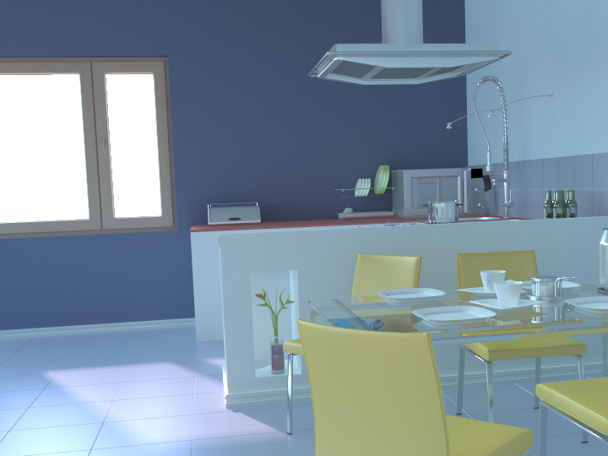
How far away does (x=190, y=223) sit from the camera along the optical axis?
5575 mm

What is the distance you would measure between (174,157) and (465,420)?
4003 millimetres

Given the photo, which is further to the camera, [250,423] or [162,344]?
[162,344]

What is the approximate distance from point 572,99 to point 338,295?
5.87 ft

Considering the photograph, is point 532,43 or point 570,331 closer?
point 570,331

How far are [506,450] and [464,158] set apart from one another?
14.2 ft

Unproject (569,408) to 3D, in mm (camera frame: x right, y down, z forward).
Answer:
(743, 504, 2041)

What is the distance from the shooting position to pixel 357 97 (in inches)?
224

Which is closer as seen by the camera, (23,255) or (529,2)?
(529,2)

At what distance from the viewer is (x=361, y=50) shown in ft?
11.4

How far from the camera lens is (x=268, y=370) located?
359 cm

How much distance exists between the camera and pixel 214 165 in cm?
558

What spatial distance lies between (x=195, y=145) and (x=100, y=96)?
0.74m

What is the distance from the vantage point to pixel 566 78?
13.7ft

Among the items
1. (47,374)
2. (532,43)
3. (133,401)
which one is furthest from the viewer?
(532,43)

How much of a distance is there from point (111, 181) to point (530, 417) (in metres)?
3.59

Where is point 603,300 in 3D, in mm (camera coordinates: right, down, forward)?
(959, 231, 2344)

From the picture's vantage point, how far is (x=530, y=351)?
2704 mm

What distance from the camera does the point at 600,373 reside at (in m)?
3.67

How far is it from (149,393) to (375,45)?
2021mm

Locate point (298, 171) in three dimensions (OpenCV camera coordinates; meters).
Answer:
(-0.04, -0.43, 5.66)

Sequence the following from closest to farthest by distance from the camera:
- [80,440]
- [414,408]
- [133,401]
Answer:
[414,408]
[80,440]
[133,401]

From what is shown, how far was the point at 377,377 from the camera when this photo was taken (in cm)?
156
